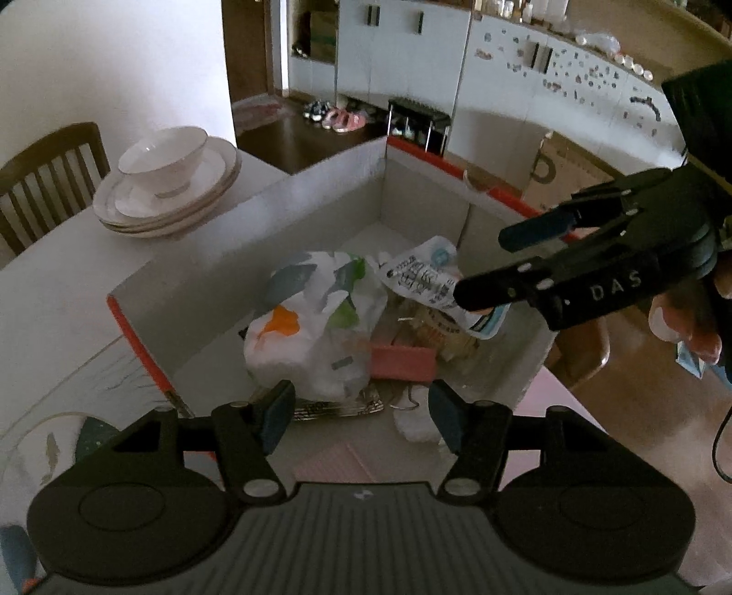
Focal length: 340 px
Give the depth of the surface at [309, 462] relative to the camera. -> approx. 20.0 cm
The surface at [398, 120] is how far from the camera? -> approx. 177.6 cm
Tell me the distance between the camera and the surface at [565, 489]. -> approx. 5.0 cm
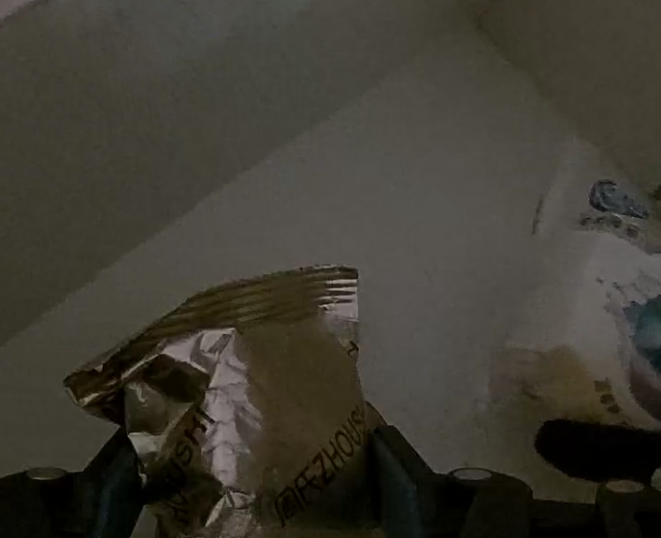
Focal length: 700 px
Give the depth of the surface at [497, 438] relative to the camera. -> approx. 18.6 cm
The surface at [489, 20] is how far from the camera? -> approx. 24.2 cm
Tell me the distance between the camera and the surface at [113, 462]. -> approx. 10.7 cm
